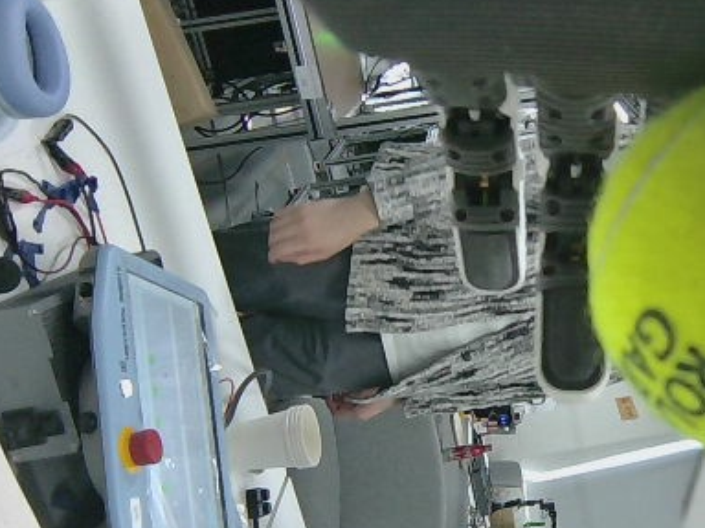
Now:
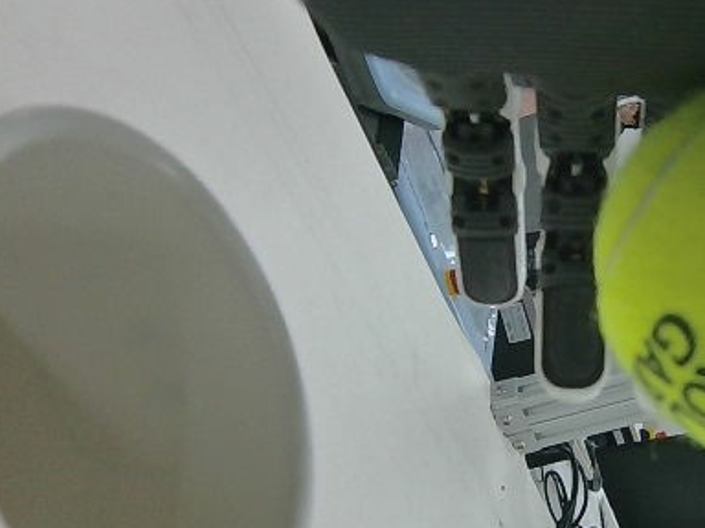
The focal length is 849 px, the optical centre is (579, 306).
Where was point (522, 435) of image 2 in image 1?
out of view
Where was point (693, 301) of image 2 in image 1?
moved
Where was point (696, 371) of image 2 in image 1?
moved
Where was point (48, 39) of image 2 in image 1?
out of view
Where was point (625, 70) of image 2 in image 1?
on the gripper
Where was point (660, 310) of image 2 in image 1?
moved
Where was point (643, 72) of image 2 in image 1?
on the gripper
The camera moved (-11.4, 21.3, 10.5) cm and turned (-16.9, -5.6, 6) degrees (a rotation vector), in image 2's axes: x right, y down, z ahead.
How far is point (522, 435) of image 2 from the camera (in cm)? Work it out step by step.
Same point in image 1: out of view, so can't triangulate
Estimated depth ~ 70.6 cm
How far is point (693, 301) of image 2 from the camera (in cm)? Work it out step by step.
Same point in image 1: it moved, so can't triangulate
Estimated depth ~ 9.8 cm
